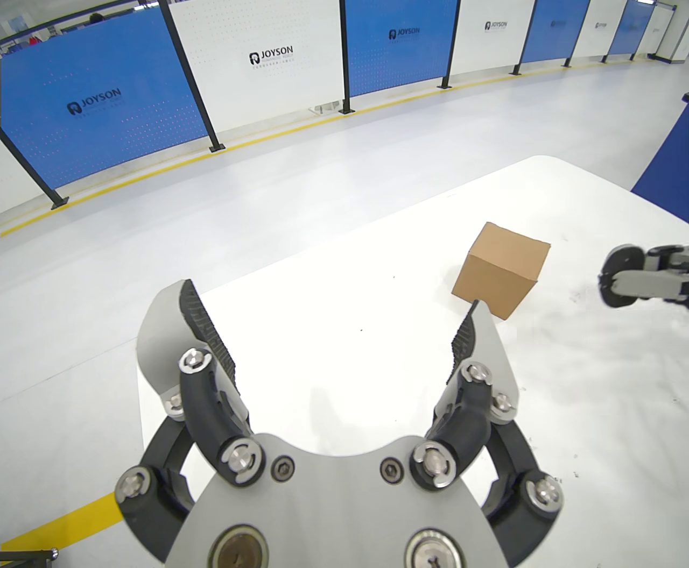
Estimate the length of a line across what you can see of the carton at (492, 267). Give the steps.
True size ≈ 8.3 cm
Endpoints: (466, 256), (534, 285)
Size in the image = √((534 − 466)² + (285 − 256)²) = 74 px
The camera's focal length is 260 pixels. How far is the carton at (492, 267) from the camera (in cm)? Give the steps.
Depth = focal length × true size / size in the image = 260 × 8.3 / 74 = 29.2 cm
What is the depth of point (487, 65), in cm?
311.2
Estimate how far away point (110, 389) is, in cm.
97.6
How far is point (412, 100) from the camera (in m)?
2.88
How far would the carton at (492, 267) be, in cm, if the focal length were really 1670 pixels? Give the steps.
Depth = focal length × true size / size in the image = 1670 × 8.3 / 74 = 187.3 cm
